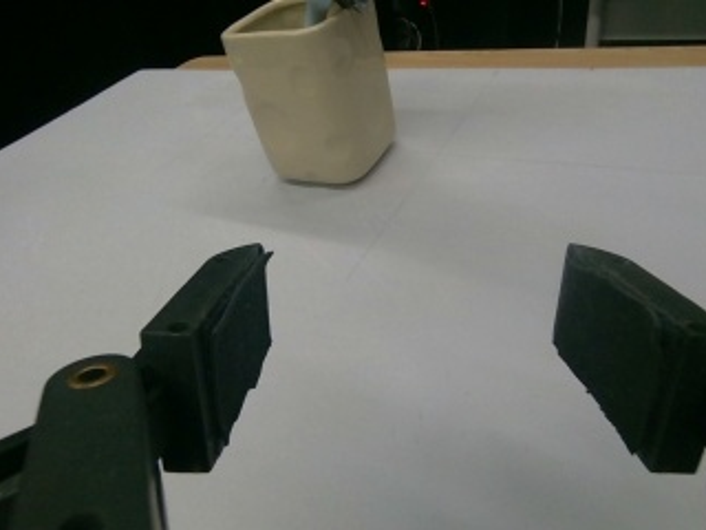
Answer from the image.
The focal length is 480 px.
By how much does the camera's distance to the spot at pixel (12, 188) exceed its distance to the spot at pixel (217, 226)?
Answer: 12.8 cm
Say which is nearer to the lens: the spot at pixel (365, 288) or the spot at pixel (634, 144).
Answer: The spot at pixel (365, 288)
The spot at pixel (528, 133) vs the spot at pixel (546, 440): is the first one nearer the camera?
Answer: No
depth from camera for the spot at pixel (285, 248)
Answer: 30.2 cm
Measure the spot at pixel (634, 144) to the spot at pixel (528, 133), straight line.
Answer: 7.0 cm
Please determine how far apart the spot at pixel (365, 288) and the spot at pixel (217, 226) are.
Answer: 13.3 cm
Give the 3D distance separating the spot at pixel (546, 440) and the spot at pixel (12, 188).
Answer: 50.9 cm
